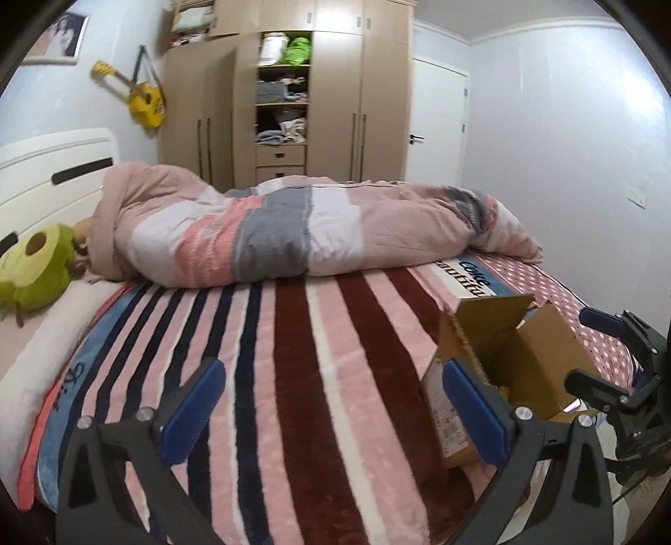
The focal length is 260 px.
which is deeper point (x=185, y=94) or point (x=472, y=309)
point (x=185, y=94)
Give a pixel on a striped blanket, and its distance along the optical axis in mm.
(x=293, y=377), 384 mm
